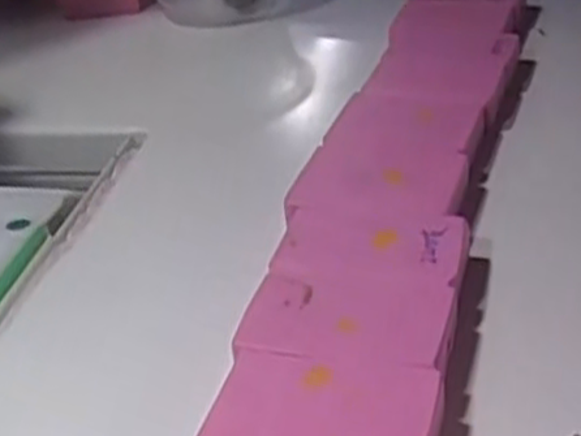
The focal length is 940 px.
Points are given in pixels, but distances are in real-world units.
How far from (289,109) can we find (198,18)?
0.319 feet

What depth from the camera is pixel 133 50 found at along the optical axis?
644 millimetres

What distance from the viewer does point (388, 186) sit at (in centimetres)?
39.5

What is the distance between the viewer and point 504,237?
0.552m

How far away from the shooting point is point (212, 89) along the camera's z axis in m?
0.627

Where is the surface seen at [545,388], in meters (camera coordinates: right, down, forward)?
(0.165, 0.111, 0.599)

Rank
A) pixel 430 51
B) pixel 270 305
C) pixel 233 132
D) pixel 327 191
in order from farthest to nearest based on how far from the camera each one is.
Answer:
pixel 233 132 → pixel 430 51 → pixel 327 191 → pixel 270 305

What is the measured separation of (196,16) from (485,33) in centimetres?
21.5

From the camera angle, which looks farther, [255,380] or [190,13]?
[190,13]

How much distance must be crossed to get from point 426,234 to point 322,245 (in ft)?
0.133

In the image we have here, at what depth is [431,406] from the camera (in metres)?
0.283

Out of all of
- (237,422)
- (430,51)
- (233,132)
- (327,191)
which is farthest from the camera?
(233,132)

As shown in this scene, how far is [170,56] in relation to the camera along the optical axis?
636mm

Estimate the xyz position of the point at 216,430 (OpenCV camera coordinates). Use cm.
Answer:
(-2.2, 6.3, 28.2)

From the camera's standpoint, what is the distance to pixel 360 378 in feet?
0.975

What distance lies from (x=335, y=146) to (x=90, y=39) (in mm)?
292

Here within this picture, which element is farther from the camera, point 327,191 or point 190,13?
point 190,13

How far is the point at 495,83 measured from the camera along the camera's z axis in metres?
0.475

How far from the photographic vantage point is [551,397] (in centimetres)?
60.1

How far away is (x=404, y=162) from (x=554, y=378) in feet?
0.835

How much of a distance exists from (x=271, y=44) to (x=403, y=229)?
0.926 ft

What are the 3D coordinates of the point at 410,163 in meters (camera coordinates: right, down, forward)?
(0.053, -0.024, 0.413)

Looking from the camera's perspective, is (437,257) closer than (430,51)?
Yes
